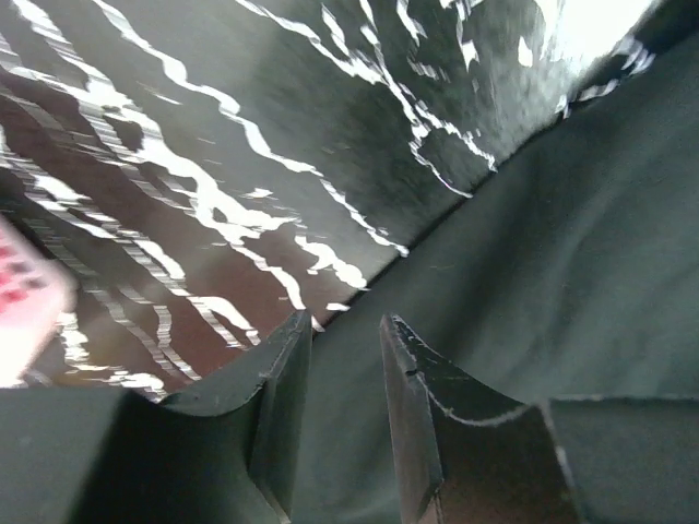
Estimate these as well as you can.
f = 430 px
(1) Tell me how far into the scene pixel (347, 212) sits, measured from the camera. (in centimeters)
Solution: The camera is 16.9 cm from pixel (347, 212).
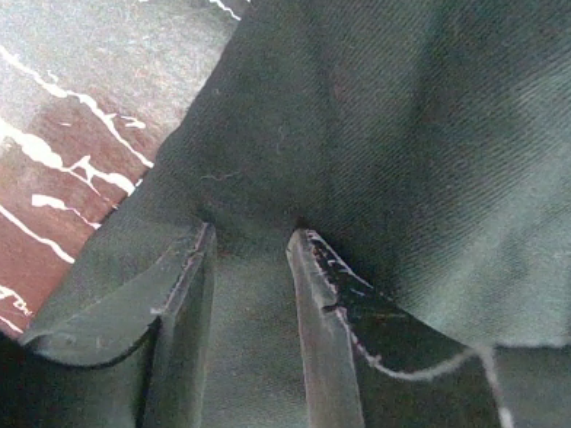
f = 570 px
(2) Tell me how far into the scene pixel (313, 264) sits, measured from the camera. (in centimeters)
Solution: The camera is 11.9 cm from pixel (313, 264).
